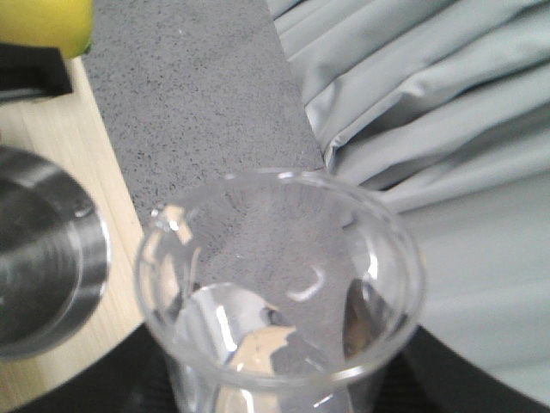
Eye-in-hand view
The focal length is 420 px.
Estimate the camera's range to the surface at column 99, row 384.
69 millimetres
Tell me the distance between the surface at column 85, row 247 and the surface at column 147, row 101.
234 millimetres
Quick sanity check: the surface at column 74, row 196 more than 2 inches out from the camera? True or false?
True
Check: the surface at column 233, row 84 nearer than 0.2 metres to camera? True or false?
False
